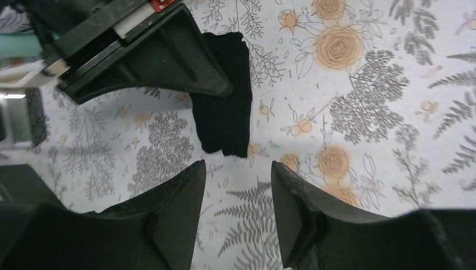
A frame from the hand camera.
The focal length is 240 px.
(1) Would the part of the floral table cover @ (362, 68) survive a crop that discards the left half of the image?
Solution: Yes.
(2) If something struck the floral table cover @ (362, 68) on its right as seen in the photo, would the floral table cover @ (362, 68) move toward the edge or the middle of the frame?
Solution: The middle.
